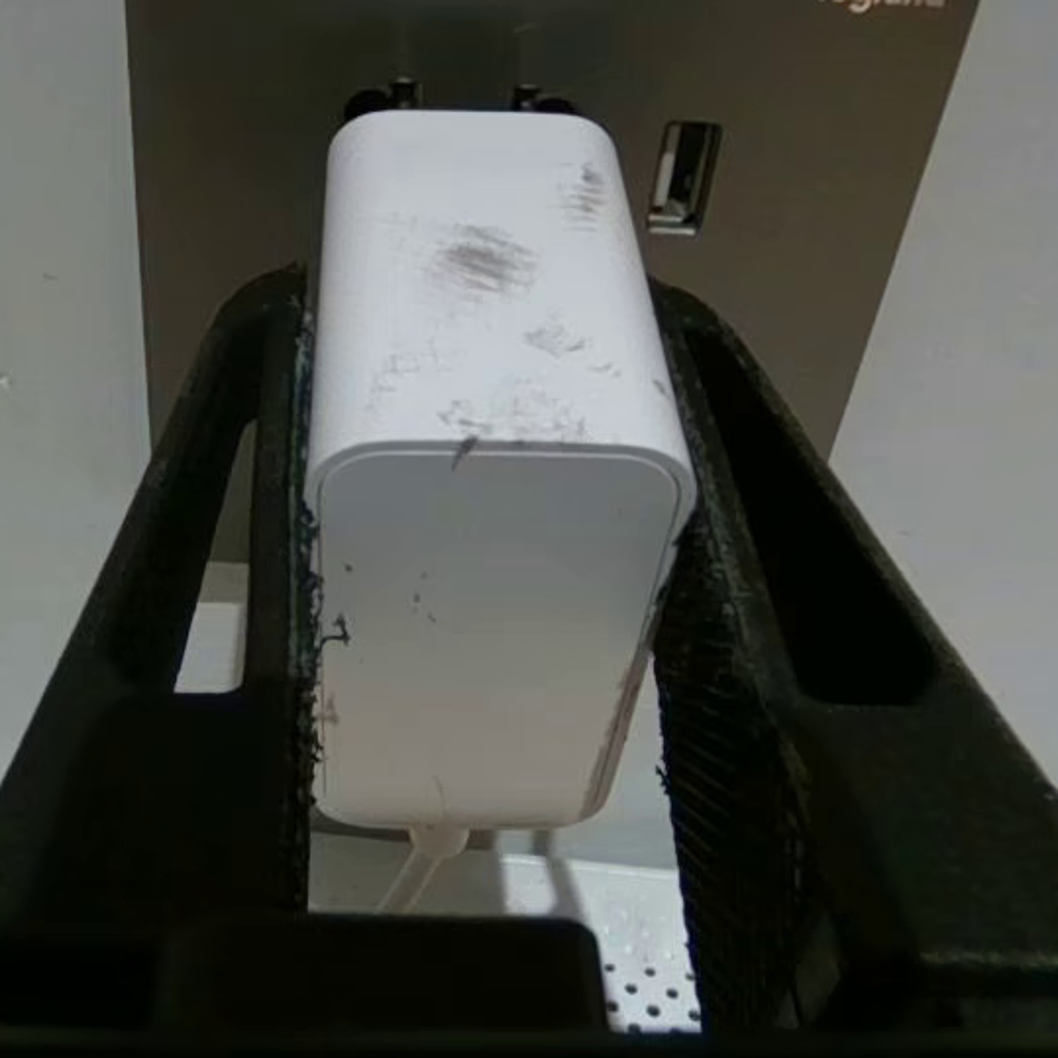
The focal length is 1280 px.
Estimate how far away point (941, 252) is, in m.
0.146
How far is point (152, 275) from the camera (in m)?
0.144
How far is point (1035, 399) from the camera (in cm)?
15.6
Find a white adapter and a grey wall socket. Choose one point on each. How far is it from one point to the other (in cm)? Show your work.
White adapter: pixel (495, 430), depth ≈ 9.4 cm
Grey wall socket: pixel (554, 18), depth ≈ 12.6 cm
Offset across the image ≈ 4.0 cm
Depth offset = 12.6 - 9.4 = 3.2 cm
Straight-line distance = sqrt(offset across the image^2 + depth offset^2) = sqrt(4.0^2 + 3.2^2) = 5.1 cm
